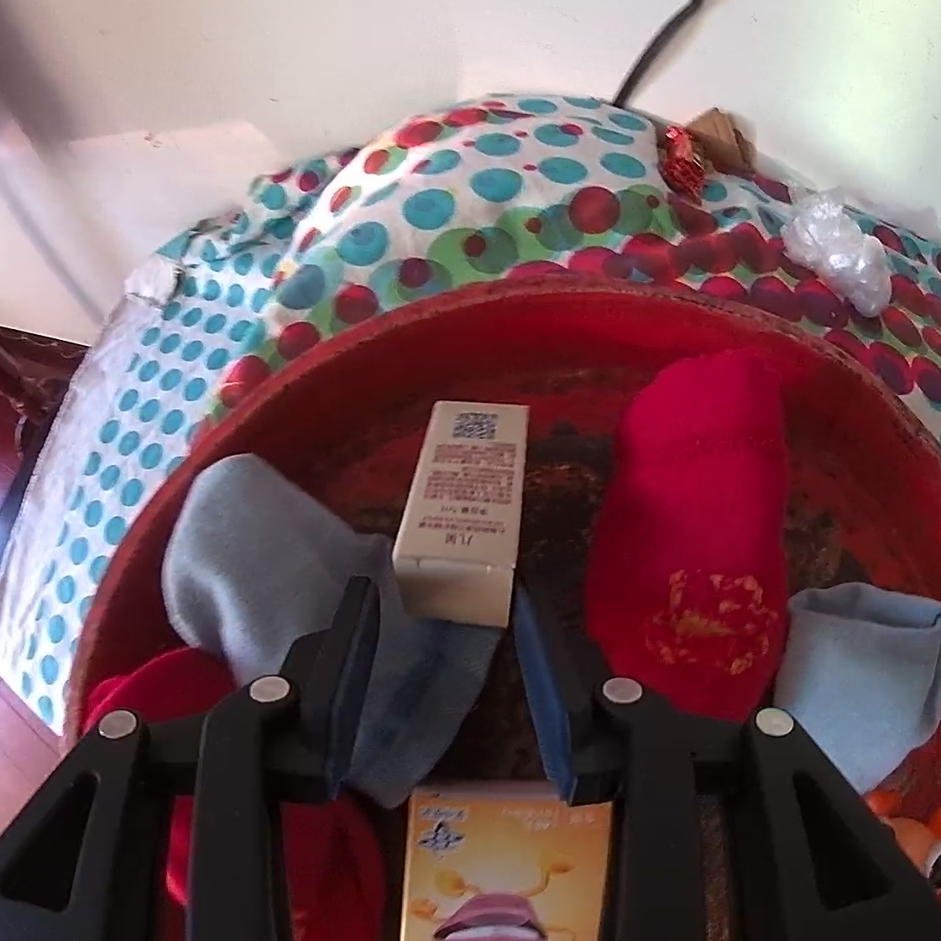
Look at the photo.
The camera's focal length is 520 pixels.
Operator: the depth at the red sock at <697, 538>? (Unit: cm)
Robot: Close to 11.0 cm.
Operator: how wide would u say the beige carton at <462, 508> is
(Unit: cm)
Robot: Best guess: 2.8 cm.
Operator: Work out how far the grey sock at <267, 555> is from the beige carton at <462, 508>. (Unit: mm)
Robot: Estimated: 51 mm.
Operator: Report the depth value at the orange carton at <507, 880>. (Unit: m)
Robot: Somewhere near 0.092 m.
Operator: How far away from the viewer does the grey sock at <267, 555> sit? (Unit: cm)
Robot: I'd say 12.4 cm.
